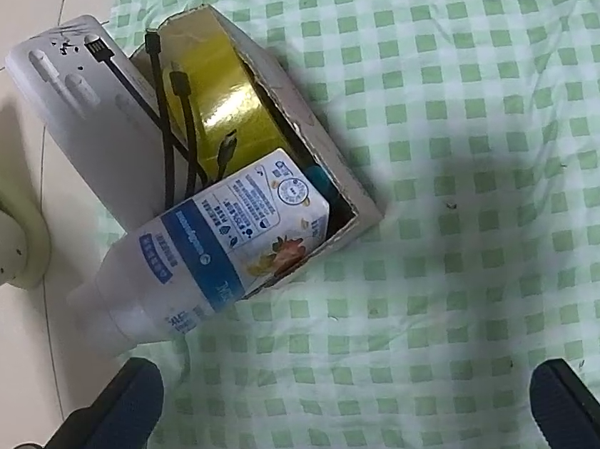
to get centred horizontally in the frame, the small cardboard box at pixel (x=189, y=29) needs to go right.
The answer for where the white bottle is vertically in the image relative to the small cardboard box at pixel (x=189, y=29) is down.
